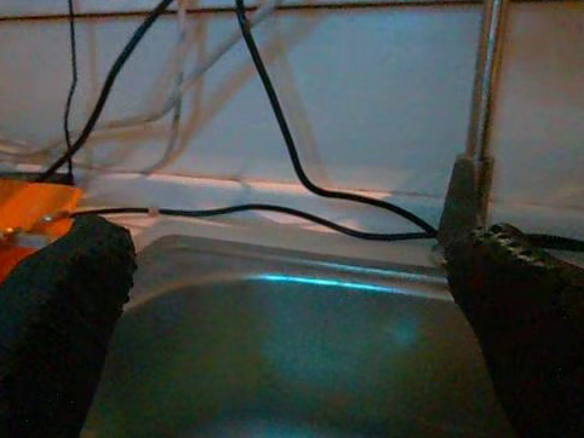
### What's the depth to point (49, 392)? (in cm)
Approximately 6 cm.

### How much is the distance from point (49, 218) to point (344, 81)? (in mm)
The distance is about 254 mm.

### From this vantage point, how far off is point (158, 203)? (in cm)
It's roughly 50 cm from the lens.

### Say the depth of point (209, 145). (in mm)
About 469 mm.

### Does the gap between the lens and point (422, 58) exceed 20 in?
nope

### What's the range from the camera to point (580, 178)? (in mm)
394 mm from the camera.

